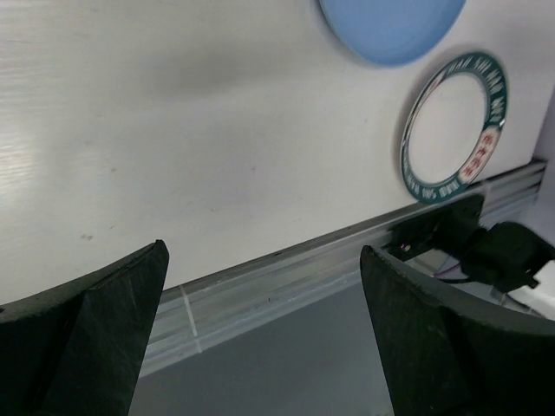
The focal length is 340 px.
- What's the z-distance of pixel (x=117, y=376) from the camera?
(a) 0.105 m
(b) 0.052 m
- (a)
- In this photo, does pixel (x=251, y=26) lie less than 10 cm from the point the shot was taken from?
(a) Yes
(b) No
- (b)
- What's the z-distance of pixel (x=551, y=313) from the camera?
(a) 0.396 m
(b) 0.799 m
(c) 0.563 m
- (a)
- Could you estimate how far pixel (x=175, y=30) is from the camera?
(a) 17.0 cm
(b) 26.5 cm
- (b)
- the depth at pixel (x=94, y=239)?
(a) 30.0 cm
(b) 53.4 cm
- (a)
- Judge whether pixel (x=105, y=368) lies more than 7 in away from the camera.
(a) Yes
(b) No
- (b)
